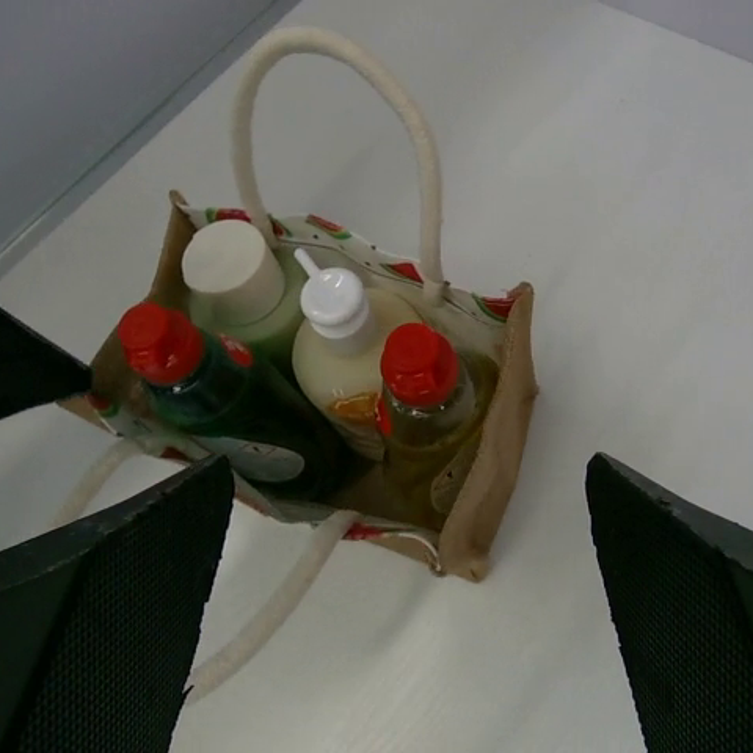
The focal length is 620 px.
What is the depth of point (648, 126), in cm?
50.3
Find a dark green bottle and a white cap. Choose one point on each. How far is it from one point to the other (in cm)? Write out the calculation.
Dark green bottle: pixel (214, 391), depth ≈ 27.6 cm
White cap: pixel (228, 265), depth ≈ 32.0 cm
Gap across the image ≈ 6.5 cm
Depth gap = 32.0 - 27.6 = 4.4 cm
Total distance = √(gap across the image² + depth gap²) = √(6.5² + 4.4²) = 7.8 cm
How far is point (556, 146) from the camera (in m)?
0.510
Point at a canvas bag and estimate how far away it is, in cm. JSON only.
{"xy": [490, 325], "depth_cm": 32.2}
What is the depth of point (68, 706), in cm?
7.8
